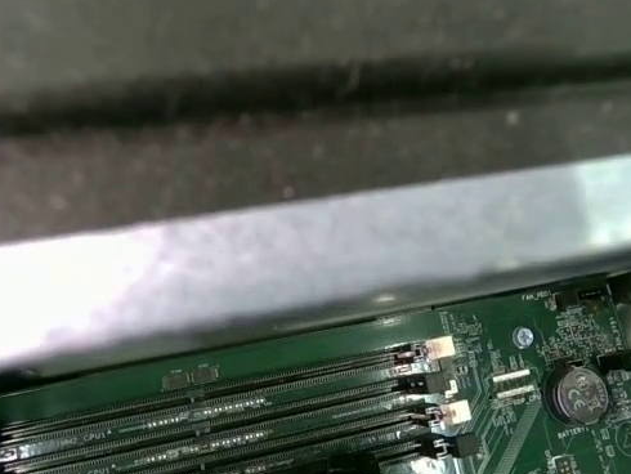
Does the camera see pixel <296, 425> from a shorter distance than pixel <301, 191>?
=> No.
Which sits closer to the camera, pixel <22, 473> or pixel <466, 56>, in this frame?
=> Pixel <466, 56>.
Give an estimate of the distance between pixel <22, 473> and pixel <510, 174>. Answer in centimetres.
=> 16.7cm.
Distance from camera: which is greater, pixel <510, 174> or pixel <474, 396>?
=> Pixel <474, 396>.
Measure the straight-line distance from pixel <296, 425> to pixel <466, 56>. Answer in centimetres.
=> 15.1cm.
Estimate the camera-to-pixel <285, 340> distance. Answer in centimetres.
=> 16.8cm.
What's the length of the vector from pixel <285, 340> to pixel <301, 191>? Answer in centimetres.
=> 14.8cm.
